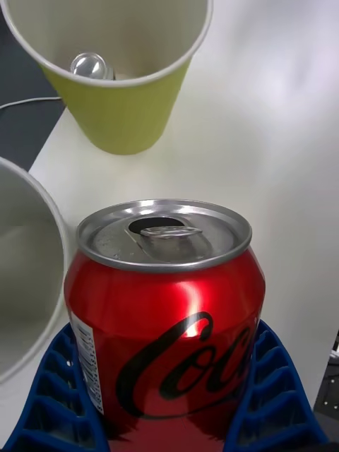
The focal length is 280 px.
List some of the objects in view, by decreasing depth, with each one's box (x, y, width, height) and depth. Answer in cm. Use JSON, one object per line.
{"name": "white bucket", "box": [0, 158, 70, 225], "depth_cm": 45.4}
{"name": "green bucket", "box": [0, 0, 213, 154], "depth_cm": 42.5}

